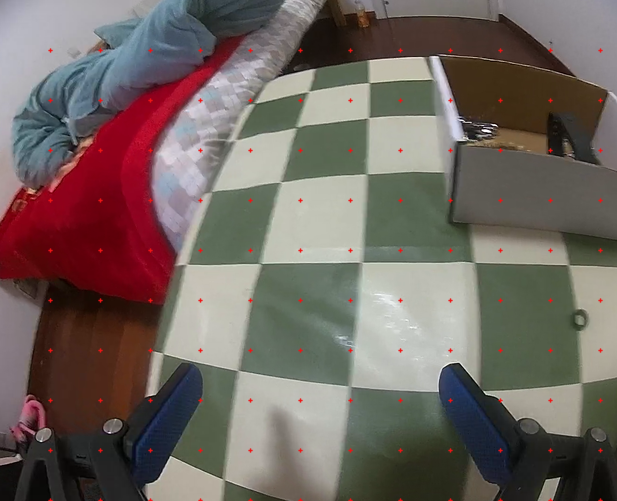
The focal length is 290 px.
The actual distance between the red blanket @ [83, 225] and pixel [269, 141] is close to 14.3 inches.
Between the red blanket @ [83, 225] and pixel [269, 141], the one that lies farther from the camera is the red blanket @ [83, 225].
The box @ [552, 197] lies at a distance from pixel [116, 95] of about 27.2 inches.
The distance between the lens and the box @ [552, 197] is 5.0 inches.
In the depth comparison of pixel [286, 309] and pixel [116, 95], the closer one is pixel [286, 309].
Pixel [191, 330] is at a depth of 8.1 inches.
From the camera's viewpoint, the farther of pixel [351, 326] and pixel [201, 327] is pixel [201, 327].
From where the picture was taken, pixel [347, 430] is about 5.5 inches away.
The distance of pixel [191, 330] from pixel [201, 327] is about 0.4 inches.
